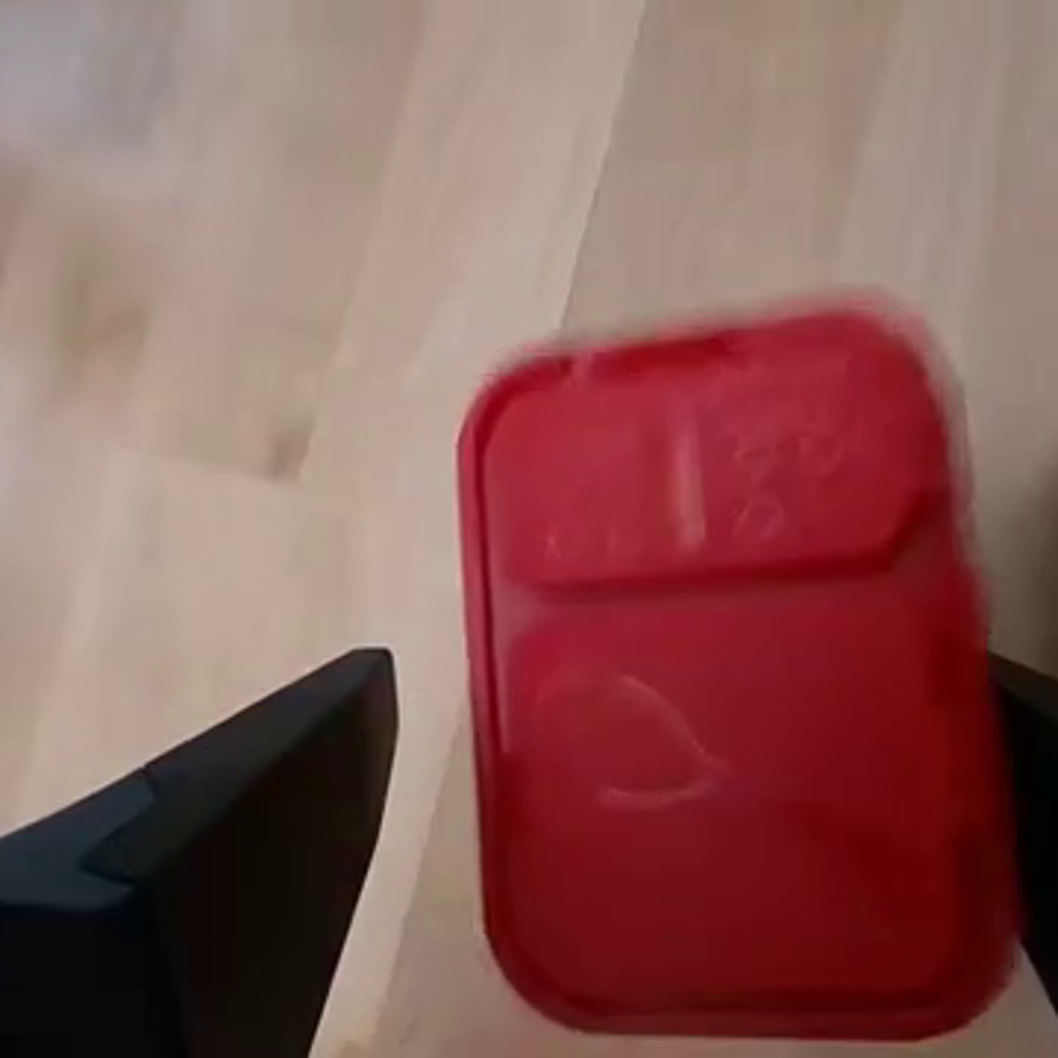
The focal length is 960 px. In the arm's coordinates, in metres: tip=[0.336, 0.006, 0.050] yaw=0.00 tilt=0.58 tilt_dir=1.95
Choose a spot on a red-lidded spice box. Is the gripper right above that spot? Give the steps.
Red-lidded spice box: pixel (727, 677)
Going straight down, the gripper lands at: (660, 704)
Error right in the image ~ 0.010 m
Error up in the image ~ 0.002 m
Image right, in the arm's axes = (cos(yaw), sin(yaw)) = (cos(0.00), sin(0.00)) = (1.000, 0.000)
Image up, in the arm's axes = (-sin(yaw), cos(yaw)) = (0.000, 1.000)
Move = error right * image right + error up * image up = 0.010 * (1.000, 0.000) + 0.002 * (0.000, 1.000) = (0.010, 0.002) m
Goal = tip + move = (0.336, 0.006) + (0.010, 0.002) = (0.346, 0.008) m
Length of the move = sqrt(0.010**2 + 0.002**2) = 0.010 m
Lined up (within 0.02 m)? 0.010 < 0.02, so yes
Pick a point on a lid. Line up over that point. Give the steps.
Lid: pixel (915, 589)
Going straight down, the gripper lands at: (660, 704)
Error right in the image ~ 0.026 m
Error up in the image ~ 0.010 m
Image right, in the arm's axes = (cos(yaw), sin(yaw)) = (cos(0.00), sin(0.00)) = (1.000, 0.000)
Image up, in the arm's axes = (-sin(yaw), cos(yaw)) = (0.000, 1.000)
Move = error right * image right + error up * image up = 0.026 * (1.000, 0.000) + 0.010 * (0.000, 1.000) = (0.026, 0.010) m
Goal = tip + move = (0.336, 0.006) + (0.026, 0.010) = (0.362, 0.016) m
Length of the move = sqrt(0.026**2 + 0.010**2) = 0.028 m
Already lined up (within 0.02 m)? 0.028 >= 0.02, so no
